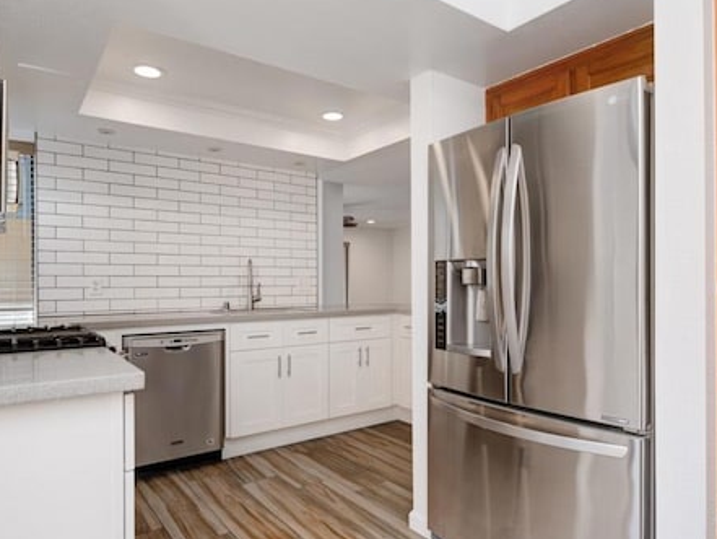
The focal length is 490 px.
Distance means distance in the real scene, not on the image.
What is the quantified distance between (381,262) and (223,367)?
6.83 meters

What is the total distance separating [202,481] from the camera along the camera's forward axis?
2.88 metres

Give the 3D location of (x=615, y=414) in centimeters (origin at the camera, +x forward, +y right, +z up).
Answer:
(152, 81, -46)

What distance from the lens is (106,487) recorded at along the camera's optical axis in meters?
1.21

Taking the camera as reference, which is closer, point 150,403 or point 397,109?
point 150,403

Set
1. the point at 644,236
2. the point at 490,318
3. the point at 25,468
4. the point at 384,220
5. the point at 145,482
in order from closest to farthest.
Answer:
the point at 25,468 → the point at 644,236 → the point at 490,318 → the point at 145,482 → the point at 384,220

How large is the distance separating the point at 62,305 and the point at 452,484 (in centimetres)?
286

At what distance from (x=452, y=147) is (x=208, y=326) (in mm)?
1966

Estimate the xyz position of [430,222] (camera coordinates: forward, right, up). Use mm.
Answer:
(2242, 328, 213)

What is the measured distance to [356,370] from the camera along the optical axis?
3.86 metres

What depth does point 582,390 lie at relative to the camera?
5.22ft

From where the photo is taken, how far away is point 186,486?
281cm

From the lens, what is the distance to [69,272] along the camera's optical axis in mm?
3386

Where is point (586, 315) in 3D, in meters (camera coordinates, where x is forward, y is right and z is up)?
(1.60, 0.75, -0.15)

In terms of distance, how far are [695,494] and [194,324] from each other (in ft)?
8.79

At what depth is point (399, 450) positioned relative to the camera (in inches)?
134

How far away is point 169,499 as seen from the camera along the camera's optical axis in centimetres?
262

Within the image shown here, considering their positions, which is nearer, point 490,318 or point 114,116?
point 490,318

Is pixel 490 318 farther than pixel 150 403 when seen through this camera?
No

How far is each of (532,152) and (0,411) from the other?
68.9 inches

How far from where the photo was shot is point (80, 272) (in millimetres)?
3424

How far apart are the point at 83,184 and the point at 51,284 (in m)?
0.73

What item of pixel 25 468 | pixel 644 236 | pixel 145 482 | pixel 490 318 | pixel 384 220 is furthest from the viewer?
pixel 384 220
